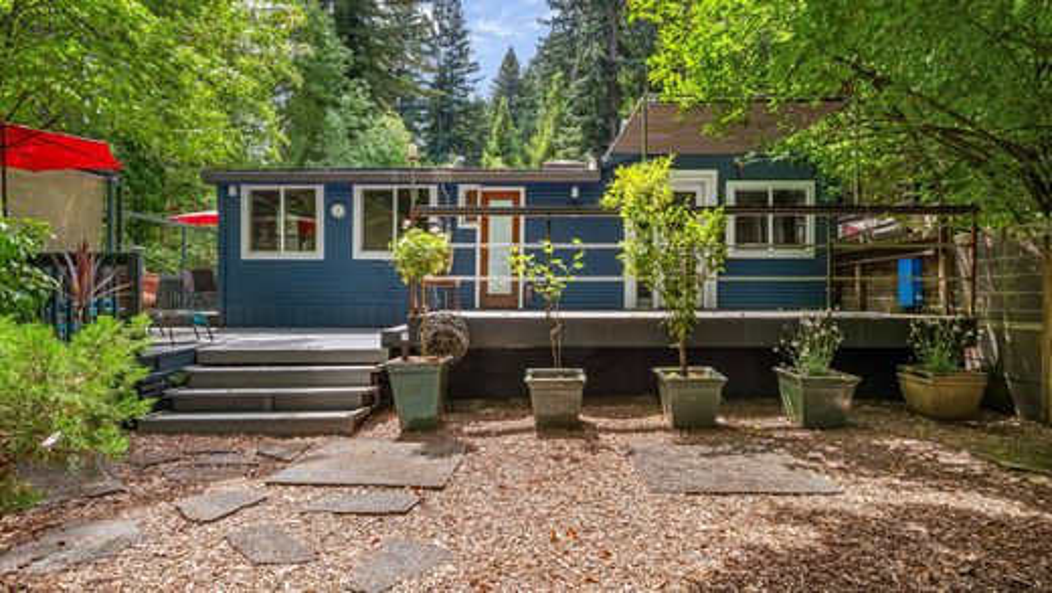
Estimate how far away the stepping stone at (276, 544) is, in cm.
263.1
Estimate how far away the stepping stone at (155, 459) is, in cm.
406.6
